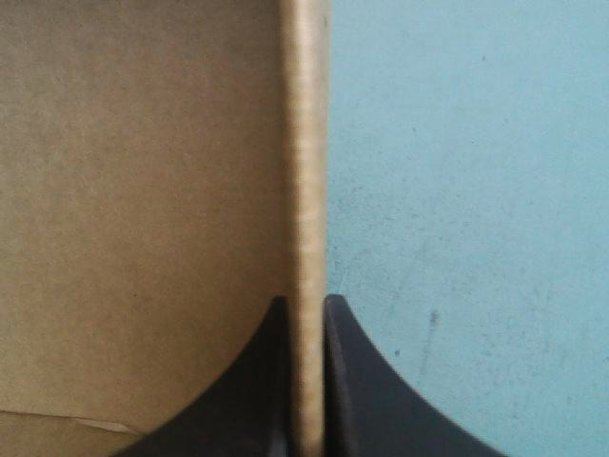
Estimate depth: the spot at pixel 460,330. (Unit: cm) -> 34.6 centimetres
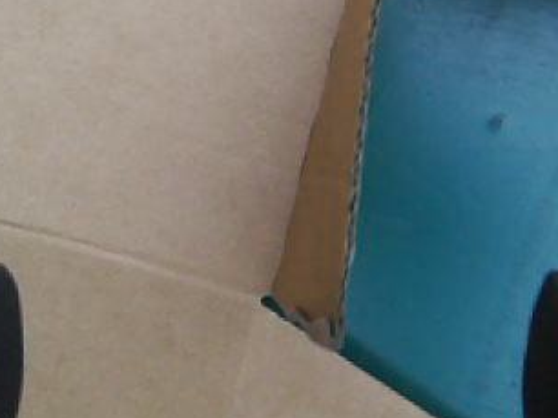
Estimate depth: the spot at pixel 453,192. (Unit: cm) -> 24.3 centimetres
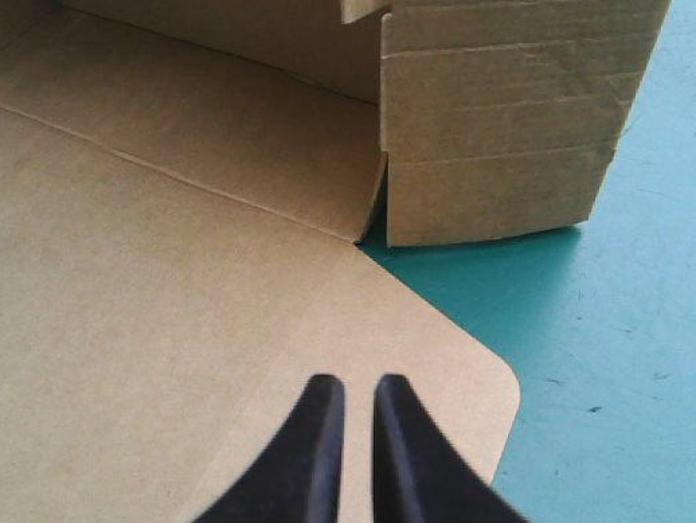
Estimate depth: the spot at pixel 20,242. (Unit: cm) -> 33.2 centimetres
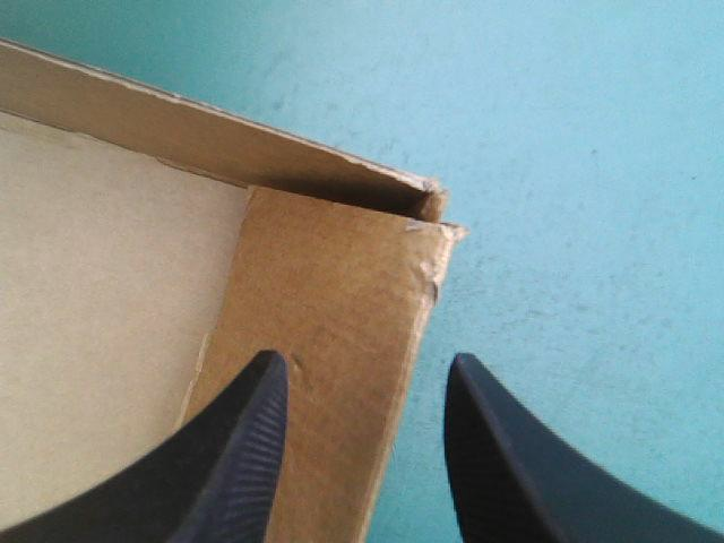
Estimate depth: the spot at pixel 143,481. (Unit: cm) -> 7.2 centimetres
